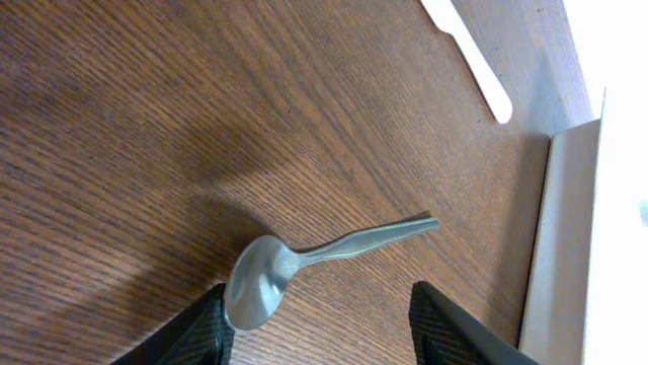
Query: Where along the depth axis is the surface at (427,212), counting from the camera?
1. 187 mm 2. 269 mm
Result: 1
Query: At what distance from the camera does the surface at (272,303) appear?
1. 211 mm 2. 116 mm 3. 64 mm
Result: 2
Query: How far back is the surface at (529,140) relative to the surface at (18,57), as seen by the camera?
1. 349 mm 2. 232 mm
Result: 2
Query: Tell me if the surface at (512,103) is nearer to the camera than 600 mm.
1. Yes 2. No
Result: 1
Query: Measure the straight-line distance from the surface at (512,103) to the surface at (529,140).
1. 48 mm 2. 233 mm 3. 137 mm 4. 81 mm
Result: 1
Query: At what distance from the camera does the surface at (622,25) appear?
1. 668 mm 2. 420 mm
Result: 2
